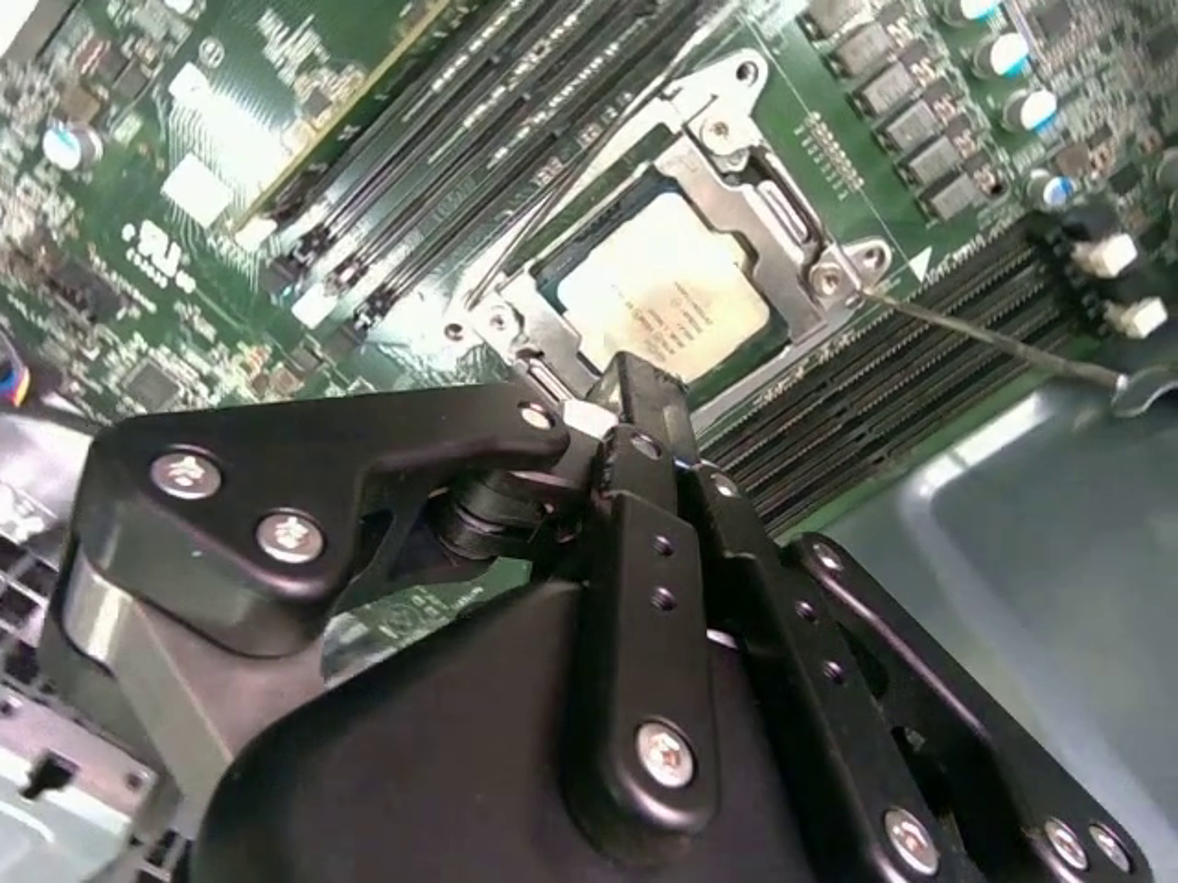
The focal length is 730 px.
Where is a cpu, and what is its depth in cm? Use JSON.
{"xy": [663, 304], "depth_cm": 18.4}
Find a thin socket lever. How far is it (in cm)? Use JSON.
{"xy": [976, 332], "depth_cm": 19.2}
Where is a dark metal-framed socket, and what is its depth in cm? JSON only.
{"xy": [737, 138], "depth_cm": 17.0}
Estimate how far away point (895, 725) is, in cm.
10.3
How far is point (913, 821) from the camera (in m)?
0.07
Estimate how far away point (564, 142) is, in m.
0.17
